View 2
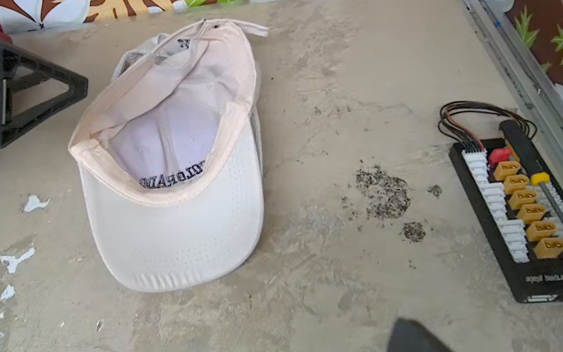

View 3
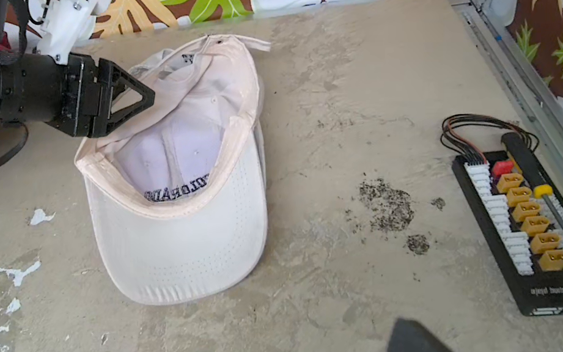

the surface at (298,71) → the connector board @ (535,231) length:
297 mm
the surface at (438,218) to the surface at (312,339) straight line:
162 mm
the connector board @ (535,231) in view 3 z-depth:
411 mm
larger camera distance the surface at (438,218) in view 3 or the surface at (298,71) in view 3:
The surface at (298,71) in view 3
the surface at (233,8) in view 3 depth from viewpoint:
676 mm
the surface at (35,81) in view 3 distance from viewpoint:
299 mm
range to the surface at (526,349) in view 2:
375 mm
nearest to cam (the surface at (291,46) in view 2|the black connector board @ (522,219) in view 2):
The black connector board @ (522,219) in view 2
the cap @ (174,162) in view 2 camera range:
459 mm
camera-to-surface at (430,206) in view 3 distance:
448 mm
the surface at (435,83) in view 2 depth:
522 mm
